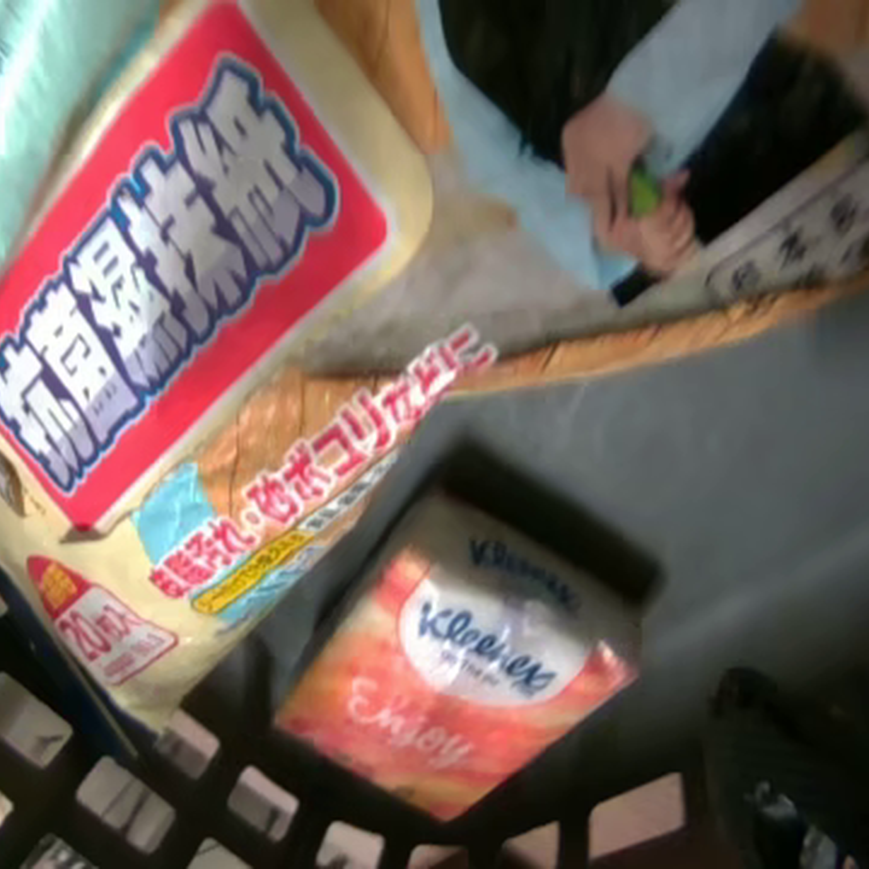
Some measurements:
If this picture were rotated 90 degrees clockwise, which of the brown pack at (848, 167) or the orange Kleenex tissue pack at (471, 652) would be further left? The orange Kleenex tissue pack.
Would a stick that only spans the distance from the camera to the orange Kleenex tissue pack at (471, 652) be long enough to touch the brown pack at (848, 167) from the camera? Yes.
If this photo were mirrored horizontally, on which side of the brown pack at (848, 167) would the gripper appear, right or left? Right.
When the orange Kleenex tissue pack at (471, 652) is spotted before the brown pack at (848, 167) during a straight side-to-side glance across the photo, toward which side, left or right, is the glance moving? Right.
